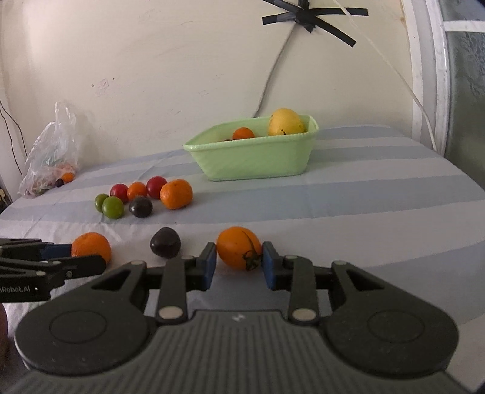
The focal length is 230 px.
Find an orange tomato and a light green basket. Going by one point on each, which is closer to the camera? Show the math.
Orange tomato: at (238, 245), depth ~ 13.2 cm
Light green basket: at (263, 156), depth ~ 25.2 cm
Depths: 13.2 < 25.2
Answer: orange tomato
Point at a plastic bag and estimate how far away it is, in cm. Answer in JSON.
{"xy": [53, 156], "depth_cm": 46.8}
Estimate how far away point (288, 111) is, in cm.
32.3
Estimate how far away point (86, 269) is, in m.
0.146
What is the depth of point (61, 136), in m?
0.479
